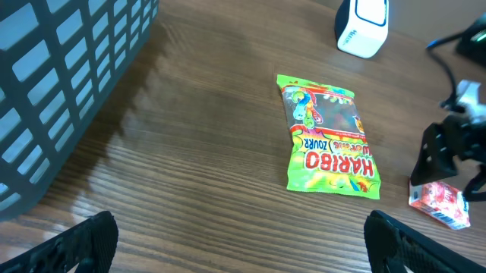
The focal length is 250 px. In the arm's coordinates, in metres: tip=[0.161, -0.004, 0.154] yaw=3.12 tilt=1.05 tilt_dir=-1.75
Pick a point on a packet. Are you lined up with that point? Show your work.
Packet: at (331, 166)
Spot straight below the gripper: (192, 265)
Error right in the image ≈ 0.161 m
Error up in the image ≈ 0.117 m
Image right, in the arm's axes = (cos(yaw), sin(yaw)) = (cos(3.12), sin(3.12)) = (-1.000, 0.022)
Image up, in the arm's axes = (-sin(yaw), cos(yaw)) = (-0.022, -1.000)
Move = error right × image right + error up × image up = 0.161 × (-1.000, 0.022) + 0.117 × (-0.022, -1.000) = (-0.164, -0.113) m
New position = tip + move = (0.161, -0.004) + (-0.164, -0.113) = (-0.003, -0.117) m
Distance to move = √((-0.164)² + (-0.113)²) = 0.199 m
Lined up (within 0.02 m)? 0.199 ≥ 0.02, so no
